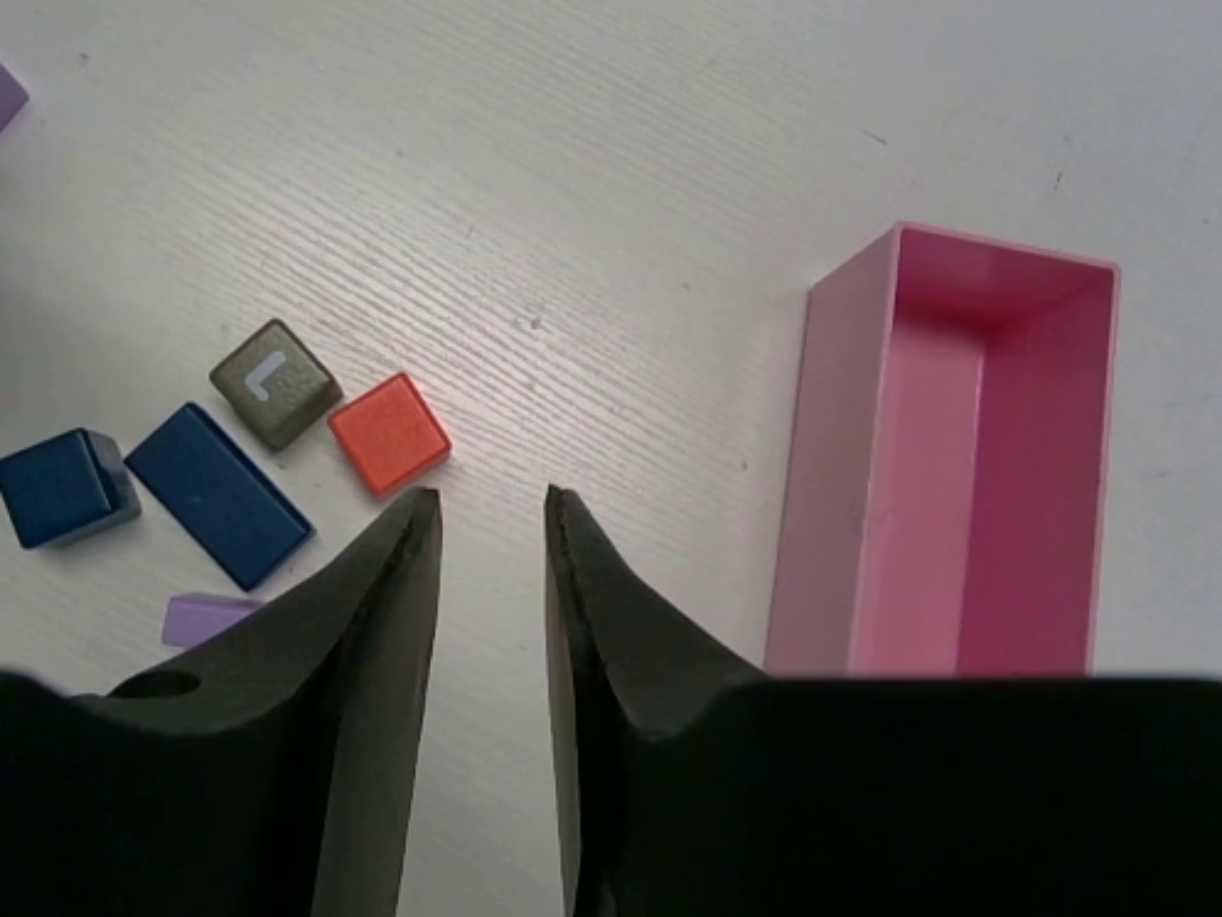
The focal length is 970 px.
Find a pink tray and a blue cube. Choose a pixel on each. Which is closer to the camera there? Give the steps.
Pink tray: pixel (938, 556), depth ≈ 34.7 cm
Blue cube: pixel (70, 490), depth ≈ 29.5 cm
Compare the depths: 29.5 < 34.7
Closer: blue cube
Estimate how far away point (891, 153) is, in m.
0.371
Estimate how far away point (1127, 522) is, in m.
0.359
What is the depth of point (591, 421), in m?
0.344
